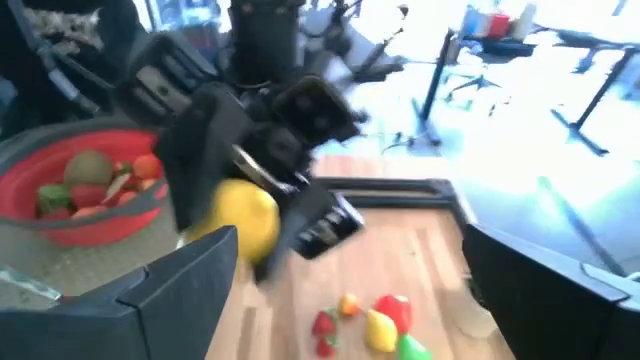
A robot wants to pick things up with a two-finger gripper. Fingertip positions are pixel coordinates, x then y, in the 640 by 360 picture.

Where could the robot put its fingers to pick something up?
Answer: [[345, 291], [347, 325]]

